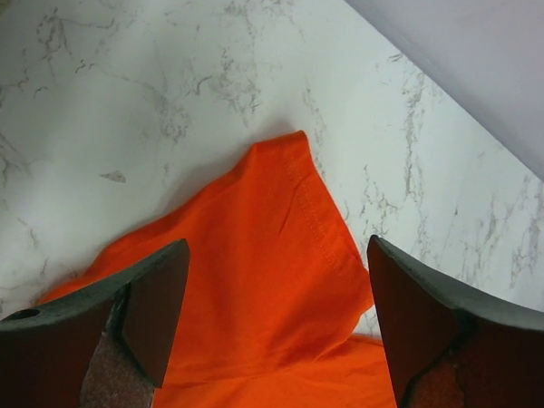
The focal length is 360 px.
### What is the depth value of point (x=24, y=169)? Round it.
roughly 7 inches

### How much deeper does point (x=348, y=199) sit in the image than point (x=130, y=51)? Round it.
roughly 3 inches

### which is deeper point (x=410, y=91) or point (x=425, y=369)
point (x=410, y=91)

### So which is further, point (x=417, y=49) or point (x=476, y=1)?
point (x=417, y=49)

